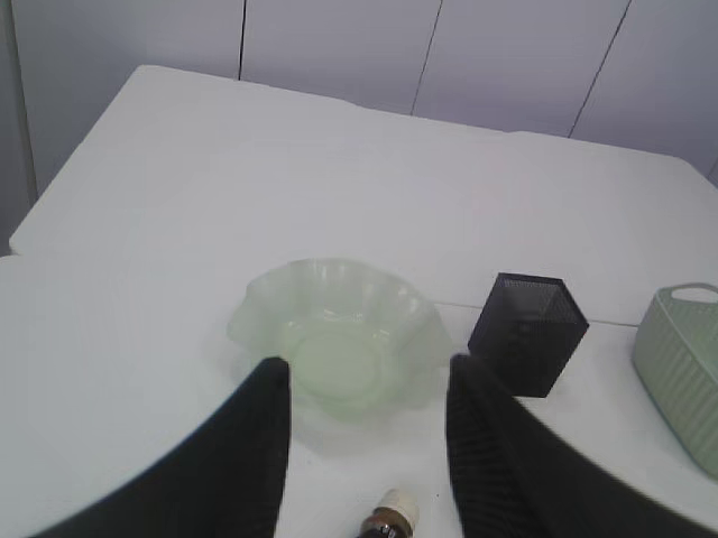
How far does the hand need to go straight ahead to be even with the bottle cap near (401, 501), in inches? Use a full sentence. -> The remaining forward travel before the fingers are even with the bottle cap near (401, 501) is 8.9 inches.
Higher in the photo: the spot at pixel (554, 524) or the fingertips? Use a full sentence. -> In the photo, the fingertips appear higher than the spot at pixel (554, 524).
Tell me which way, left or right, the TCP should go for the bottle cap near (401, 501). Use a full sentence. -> To reach the bottle cap near (401, 501), the hand has to go right.
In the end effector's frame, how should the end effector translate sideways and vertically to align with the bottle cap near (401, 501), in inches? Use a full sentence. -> To line the gripper up with the bottle cap near (401, 501) in its own frame, it should move 1.1 inches right and 10.2 inches down.
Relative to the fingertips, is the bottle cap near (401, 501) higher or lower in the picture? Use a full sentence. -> In the picture, the bottle cap near (401, 501) appears lower than the fingertips.
